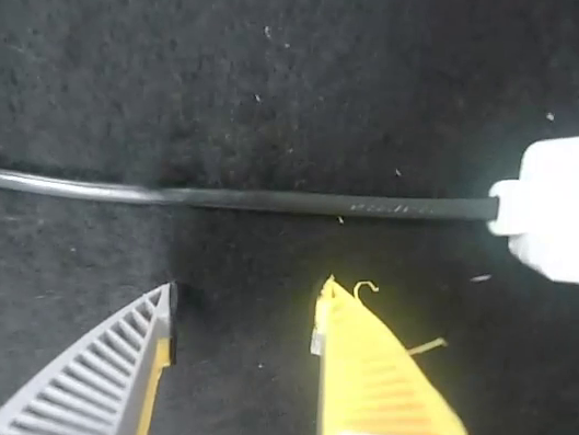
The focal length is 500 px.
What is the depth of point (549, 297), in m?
0.12
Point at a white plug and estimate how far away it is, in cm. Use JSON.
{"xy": [543, 220], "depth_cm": 10.4}
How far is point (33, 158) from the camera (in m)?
0.12
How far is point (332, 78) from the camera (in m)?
0.11
